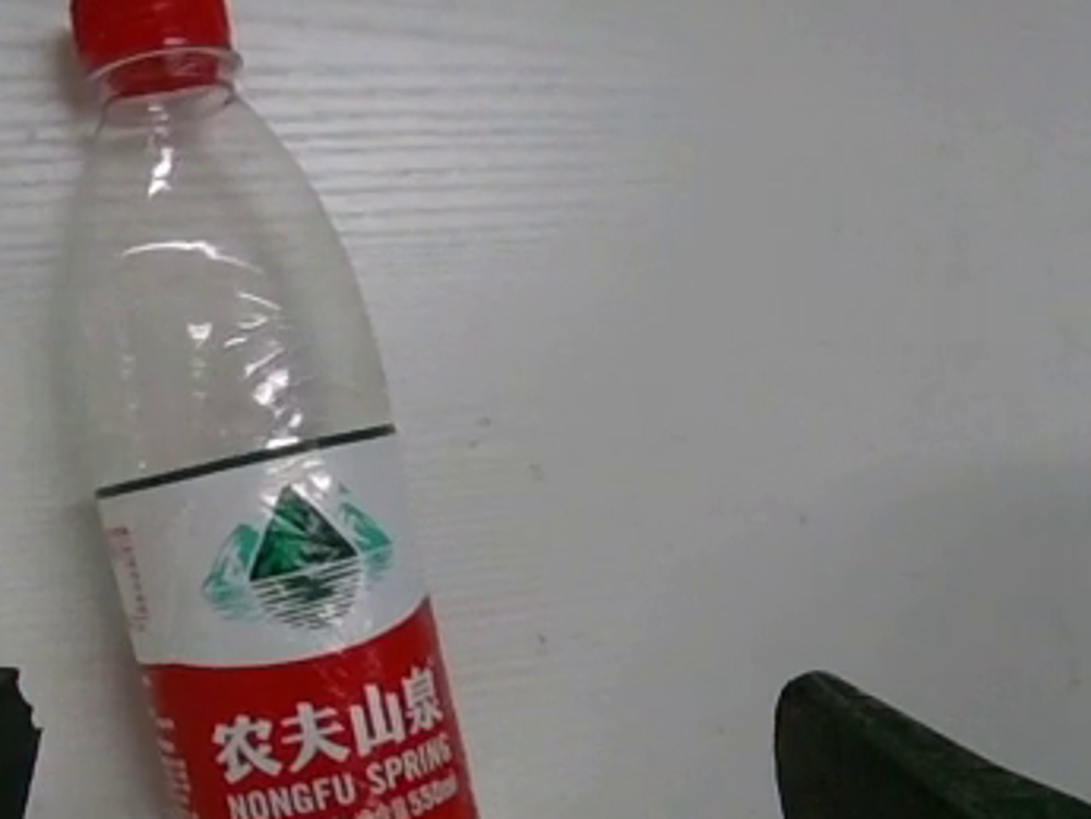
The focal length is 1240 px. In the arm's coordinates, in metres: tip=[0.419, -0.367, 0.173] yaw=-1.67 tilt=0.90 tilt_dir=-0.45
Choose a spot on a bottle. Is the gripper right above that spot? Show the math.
Bottle: at (283, 608)
Where the gripper would land: (227, 622)
Error right in the image ~ 0.011 m
Error up in the image ~ 0.002 m
Image right, in the arm's axes = (cos(yaw), sin(yaw)) = (cos(-1.67), sin(-1.67)) = (-0.099, -0.995)
Image up, in the arm's axes = (-sin(yaw), cos(yaw)) = (0.995, -0.099)
Move = error right * image right + error up * image up = 0.011 * (-0.099, -0.995) + 0.002 * (0.995, -0.099) = (0.001, -0.011) m
Target = tip + move = (0.419, -0.367) + (0.001, -0.011) = (0.420, -0.378) m
Distance to move = sqrt(0.001**2 + (-0.011)**2) = 0.011 m
Lined up (within 0.02 m)? 0.011 < 0.02, so yes
